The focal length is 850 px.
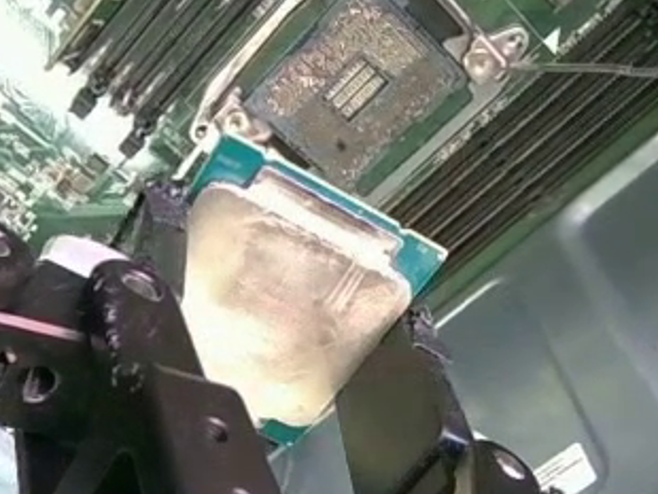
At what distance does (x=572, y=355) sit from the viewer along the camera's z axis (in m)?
0.280

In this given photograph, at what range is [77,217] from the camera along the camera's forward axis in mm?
315

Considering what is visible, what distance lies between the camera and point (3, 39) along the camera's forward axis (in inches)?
11.06

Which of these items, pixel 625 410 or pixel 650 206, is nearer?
pixel 625 410

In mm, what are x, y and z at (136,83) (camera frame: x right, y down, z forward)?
(-66, -55, 289)

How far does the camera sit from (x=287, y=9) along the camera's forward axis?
28.5 centimetres

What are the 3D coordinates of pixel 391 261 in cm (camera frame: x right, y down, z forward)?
(1.0, 0.3, 14.9)

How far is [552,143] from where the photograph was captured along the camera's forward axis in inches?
12.41

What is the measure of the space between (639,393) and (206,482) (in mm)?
202

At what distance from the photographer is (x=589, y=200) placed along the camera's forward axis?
1.073 feet

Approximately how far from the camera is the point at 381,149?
0.310m

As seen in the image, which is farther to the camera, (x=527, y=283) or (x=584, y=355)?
(x=527, y=283)

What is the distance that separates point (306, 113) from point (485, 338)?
0.104 metres

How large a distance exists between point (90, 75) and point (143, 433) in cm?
22.4

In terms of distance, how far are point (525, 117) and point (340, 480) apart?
0.490 ft

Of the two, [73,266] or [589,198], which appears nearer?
[73,266]

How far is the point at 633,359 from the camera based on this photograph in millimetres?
261
